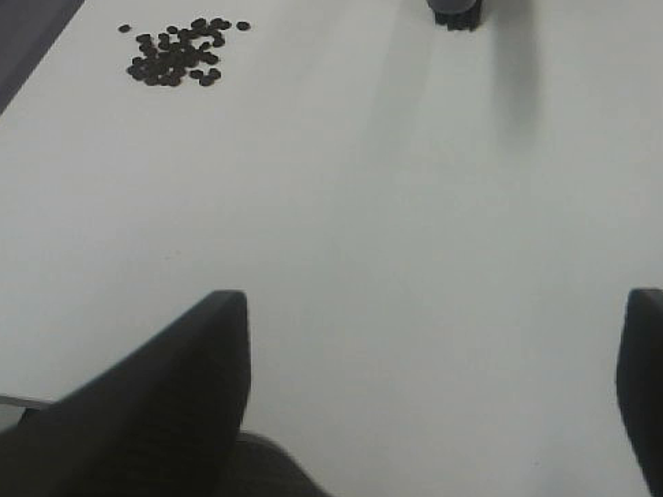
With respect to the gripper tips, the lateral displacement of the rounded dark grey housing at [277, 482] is 2.7 in to the left.
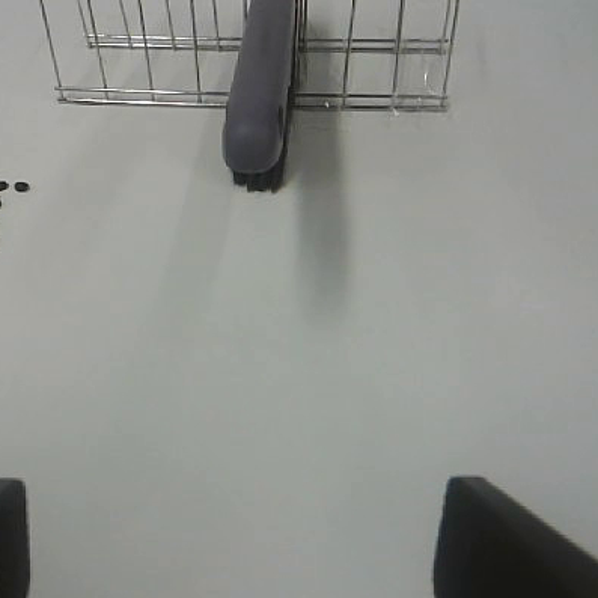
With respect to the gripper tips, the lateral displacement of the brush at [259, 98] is 0.8 in to the right.
